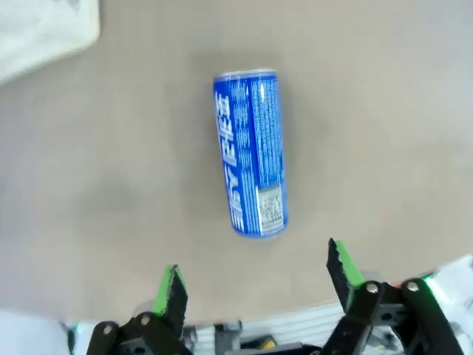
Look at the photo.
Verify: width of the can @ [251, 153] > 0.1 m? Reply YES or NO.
NO
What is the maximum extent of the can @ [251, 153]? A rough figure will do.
About 13 cm, I think.
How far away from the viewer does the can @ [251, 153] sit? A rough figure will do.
20 cm.
